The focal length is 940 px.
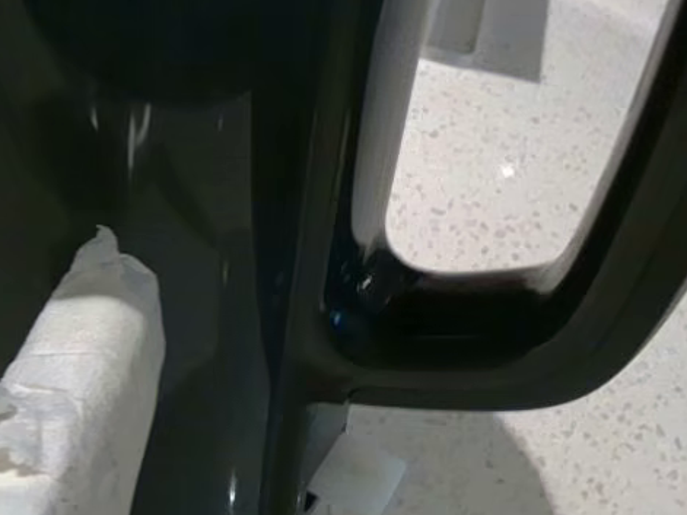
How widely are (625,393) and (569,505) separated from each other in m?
0.05

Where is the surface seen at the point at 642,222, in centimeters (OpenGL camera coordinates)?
(3.6, 0.4, -11.5)

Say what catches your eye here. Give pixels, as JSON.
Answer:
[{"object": "handle", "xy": [635, 121]}]

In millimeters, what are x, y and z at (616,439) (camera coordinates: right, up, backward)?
(81, -54, -273)

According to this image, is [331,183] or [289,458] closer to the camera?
[331,183]

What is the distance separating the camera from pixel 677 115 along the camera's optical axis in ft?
0.34

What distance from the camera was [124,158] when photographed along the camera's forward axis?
0.12 meters

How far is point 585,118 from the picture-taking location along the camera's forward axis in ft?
1.30

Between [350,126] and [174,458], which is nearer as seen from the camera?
[350,126]

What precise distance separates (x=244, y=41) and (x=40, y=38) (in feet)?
0.07

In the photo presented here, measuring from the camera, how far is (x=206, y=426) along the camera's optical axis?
0.536 feet

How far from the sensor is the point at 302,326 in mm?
158

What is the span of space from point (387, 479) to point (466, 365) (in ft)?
0.37

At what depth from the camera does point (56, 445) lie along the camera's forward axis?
0.09 meters

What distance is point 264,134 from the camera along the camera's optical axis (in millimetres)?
126

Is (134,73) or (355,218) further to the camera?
(355,218)

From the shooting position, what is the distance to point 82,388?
0.327 feet
